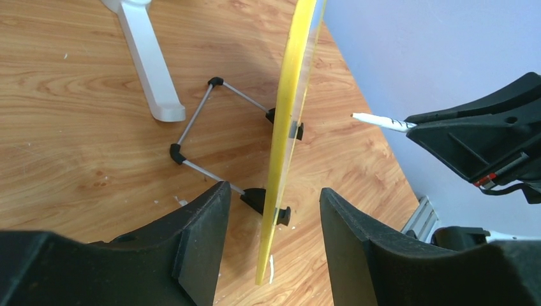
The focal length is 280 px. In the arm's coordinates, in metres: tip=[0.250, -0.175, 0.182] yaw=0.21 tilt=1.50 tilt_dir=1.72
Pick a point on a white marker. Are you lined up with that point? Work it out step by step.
White marker: pixel (386, 122)
Spot straight below the gripper: (160, 253)
Error right in the picture ≈ 0.116 m
Error up in the picture ≈ 0.102 m
Picture right, in the arm's axes = (cos(yaw), sin(yaw)) = (cos(0.21), sin(0.21)) = (0.978, 0.208)
Picture up, in the arm's axes = (-sin(yaw), cos(yaw)) = (-0.208, 0.978)
Move = error right × picture right + error up × picture up = 0.116 × (0.978, 0.208) + 0.102 × (-0.208, 0.978) = (0.092, 0.124) m
Target = tip + move = (0.250, -0.175) + (0.092, 0.124) = (0.342, -0.051) m
Length of the move = √(0.092² + 0.124²) = 0.154 m
Lined up (within 0.02 m)? 0.154 ≥ 0.02, so no
